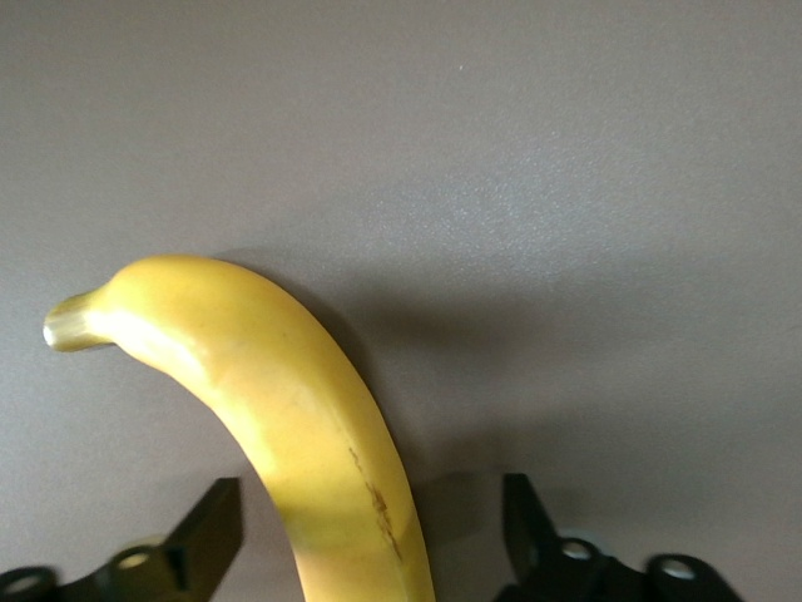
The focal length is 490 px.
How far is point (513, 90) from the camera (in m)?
0.147
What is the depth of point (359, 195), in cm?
15.5
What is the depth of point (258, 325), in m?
0.131
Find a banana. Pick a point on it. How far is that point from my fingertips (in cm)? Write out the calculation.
Where the fingertips would meet: at (374, 490), depth ~ 16.4 cm
Banana: at (204, 320), depth ~ 13.2 cm
Forward = object depth - fingertip depth = 13.2 - 16.4 = -3.2 cm
Right of the fingertips ~ -4.4 cm
Down from the fingertips ~ -5.8 cm
Distance = sqrt(forward**2 + right**2 + down**2) = sqrt((-3.2)**2 + (-4.4)**2 + (-5.8)**2) = 8.0 cm
